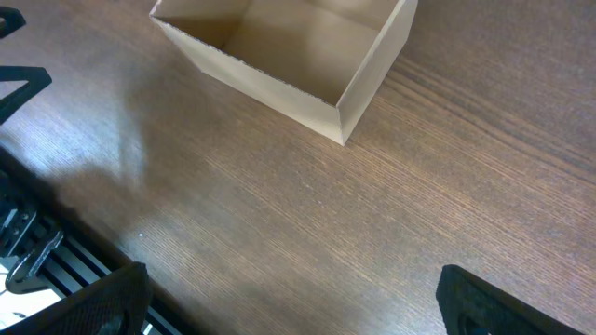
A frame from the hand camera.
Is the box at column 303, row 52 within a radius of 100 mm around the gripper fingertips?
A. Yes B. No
B
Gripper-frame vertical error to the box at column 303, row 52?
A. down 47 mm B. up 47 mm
B
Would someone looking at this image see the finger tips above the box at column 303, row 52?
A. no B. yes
A
